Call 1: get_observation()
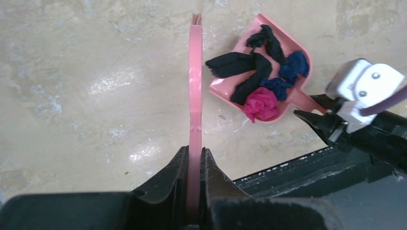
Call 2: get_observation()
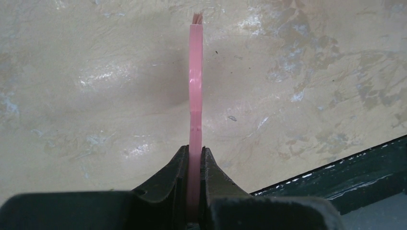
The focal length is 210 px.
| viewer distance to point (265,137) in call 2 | 34cm. |
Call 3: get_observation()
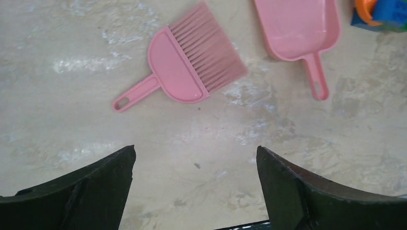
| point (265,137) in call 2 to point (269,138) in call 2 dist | 1cm. |
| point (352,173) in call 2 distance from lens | 38cm. |
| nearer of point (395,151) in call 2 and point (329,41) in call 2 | Point (329,41) in call 2. |
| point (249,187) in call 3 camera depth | 40cm. |
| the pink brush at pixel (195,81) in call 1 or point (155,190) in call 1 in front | Point (155,190) in call 1. |
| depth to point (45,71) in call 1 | 35cm. |
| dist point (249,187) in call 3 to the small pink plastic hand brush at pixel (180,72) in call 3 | 26cm. |
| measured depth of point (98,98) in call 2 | 28cm. |
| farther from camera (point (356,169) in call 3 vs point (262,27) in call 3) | Point (356,169) in call 3. |
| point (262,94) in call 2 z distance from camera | 32cm. |
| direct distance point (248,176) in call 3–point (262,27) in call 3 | 27cm. |
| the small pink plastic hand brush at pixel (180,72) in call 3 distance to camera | 30cm. |
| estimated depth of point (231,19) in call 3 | 33cm. |
